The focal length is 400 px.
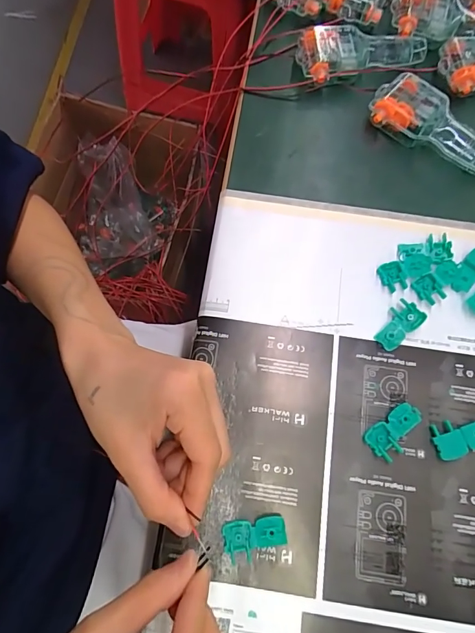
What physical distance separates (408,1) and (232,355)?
391 mm

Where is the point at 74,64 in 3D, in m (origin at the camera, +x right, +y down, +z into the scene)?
(-0.602, -0.936, 1.450)

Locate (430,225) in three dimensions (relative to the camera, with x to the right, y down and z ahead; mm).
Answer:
(173, -82, 355)

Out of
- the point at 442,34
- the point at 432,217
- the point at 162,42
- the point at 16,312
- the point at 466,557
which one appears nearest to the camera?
the point at 466,557

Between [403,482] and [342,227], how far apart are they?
0.688 feet

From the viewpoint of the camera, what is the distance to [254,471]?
0.29m

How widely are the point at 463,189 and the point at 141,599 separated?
15.68 inches

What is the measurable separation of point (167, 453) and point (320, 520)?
0.12 m

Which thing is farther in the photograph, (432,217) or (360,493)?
(432,217)

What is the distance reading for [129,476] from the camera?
8.47 inches

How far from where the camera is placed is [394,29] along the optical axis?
0.40 meters

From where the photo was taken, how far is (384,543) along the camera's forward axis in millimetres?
282

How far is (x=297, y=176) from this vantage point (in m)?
0.36

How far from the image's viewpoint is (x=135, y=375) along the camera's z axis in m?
0.22

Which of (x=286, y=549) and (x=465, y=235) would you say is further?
(x=465, y=235)

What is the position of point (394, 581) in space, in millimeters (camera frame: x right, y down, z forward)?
(105, 177, 275)

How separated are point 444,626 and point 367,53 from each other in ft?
1.55

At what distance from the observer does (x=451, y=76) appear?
0.39 meters

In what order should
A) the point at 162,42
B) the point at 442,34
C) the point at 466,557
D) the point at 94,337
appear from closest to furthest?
the point at 94,337
the point at 466,557
the point at 442,34
the point at 162,42

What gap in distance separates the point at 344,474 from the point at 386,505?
0.04m

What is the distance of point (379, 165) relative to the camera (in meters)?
0.37

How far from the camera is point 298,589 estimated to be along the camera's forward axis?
274mm

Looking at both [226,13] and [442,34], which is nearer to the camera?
[442,34]
